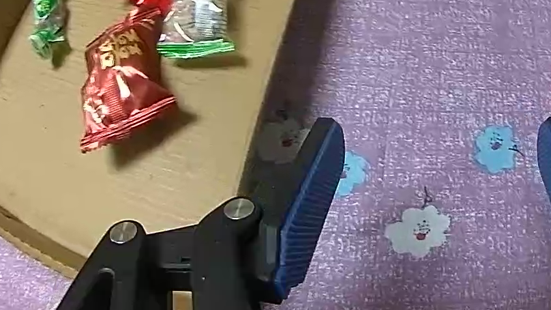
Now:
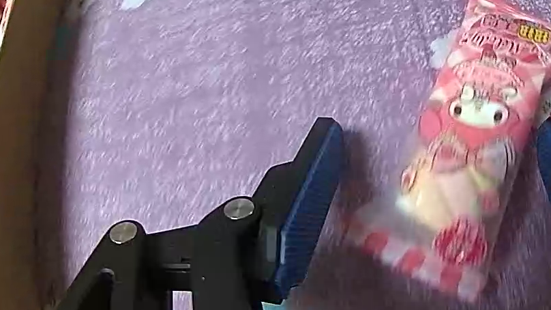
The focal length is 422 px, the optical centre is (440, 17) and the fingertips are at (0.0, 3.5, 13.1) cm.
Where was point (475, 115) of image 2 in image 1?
out of view
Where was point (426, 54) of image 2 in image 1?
out of view
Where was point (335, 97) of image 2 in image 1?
[548, 28]
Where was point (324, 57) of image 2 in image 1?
[541, 7]
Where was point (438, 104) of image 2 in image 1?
out of view
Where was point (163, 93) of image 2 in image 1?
out of view
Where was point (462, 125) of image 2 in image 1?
out of view
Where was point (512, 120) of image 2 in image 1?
out of view
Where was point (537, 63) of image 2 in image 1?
out of view
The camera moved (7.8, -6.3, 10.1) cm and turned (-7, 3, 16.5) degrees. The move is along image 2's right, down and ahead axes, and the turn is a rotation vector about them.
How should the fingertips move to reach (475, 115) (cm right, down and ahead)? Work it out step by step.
Match in image 1: out of view, so can't triangulate
Estimated depth: about 11.5 cm
Right of the camera = (x - centre x) * depth / focal length = (475 - 440) * 11.5 / 422 = 1.0 cm
Down from the camera = (y - centre y) * depth / focal length = (115 - 17) * 11.5 / 422 = 2.7 cm
Offset = (right, down, depth) - fingertips = (1.0, 2.7, 11.5) - (0.0, 3.5, 13.1) = (1.0, -0.8, -1.6) cm
Between the fingers? maybe
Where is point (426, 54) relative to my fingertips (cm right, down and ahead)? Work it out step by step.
Match in image 1: out of view, so can't triangulate
Estimated depth: about 14.1 cm
Right of the camera = (x - centre x) * depth / focal length = (426 - 440) * 14.1 / 422 = -0.5 cm
Down from the camera = (y - centre y) * depth / focal length = (54 - 17) * 14.1 / 422 = 1.2 cm
Offset = (right, down, depth) - fingertips = (-0.5, 1.2, 14.1) - (0.0, 3.5, 13.1) = (-0.5, -2.3, 1.0) cm
Between the fingers? no
